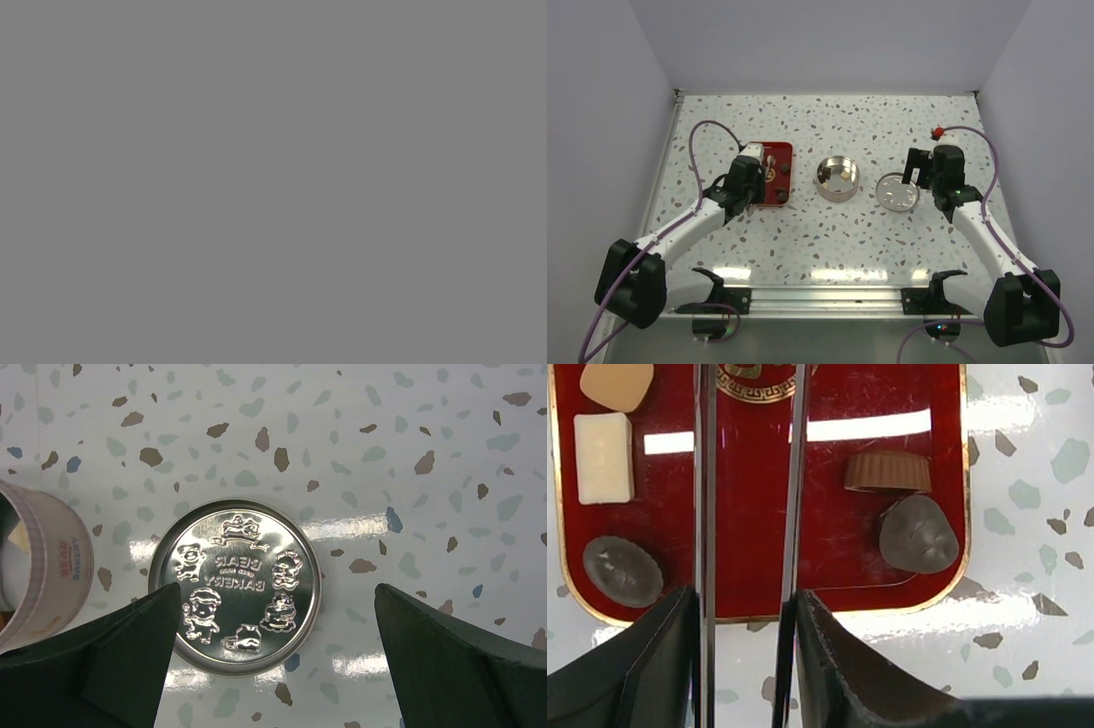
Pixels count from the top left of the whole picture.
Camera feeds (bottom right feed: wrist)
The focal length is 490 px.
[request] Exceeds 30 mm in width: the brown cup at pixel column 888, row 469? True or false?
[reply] false
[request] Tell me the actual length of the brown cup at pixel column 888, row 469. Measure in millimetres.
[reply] I'd put the brown cup at pixel column 888, row 469 at 33 mm.
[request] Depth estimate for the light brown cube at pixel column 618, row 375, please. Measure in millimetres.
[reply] 202 mm from the camera.
